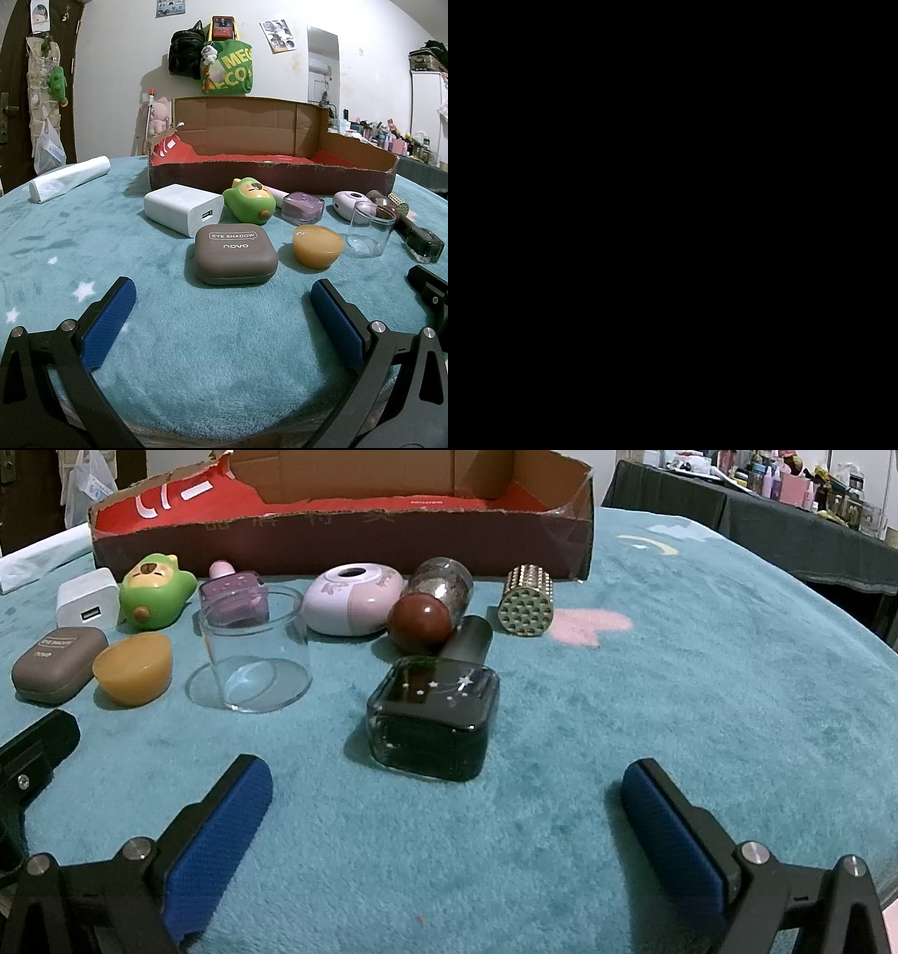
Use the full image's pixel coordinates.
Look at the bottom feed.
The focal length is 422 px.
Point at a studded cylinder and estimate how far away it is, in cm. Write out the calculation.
Pixel: (525, 604)
Edge pixels: (501, 601), (553, 601)
Apparent size = 553 - 501 = 52 px
Real size ~ 2.4 cm
Distance = focal length * real size / apparent size = 422 * 2.4 / 52 = 19.5 cm
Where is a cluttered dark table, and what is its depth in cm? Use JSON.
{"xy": [762, 517], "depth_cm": 77.8}
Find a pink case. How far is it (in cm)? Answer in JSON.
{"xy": [354, 599], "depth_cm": 17.3}
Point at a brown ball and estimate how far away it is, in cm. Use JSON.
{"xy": [422, 624], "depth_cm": 16.1}
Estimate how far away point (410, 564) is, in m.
0.25
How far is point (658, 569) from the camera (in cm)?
28.5
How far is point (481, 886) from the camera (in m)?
0.08
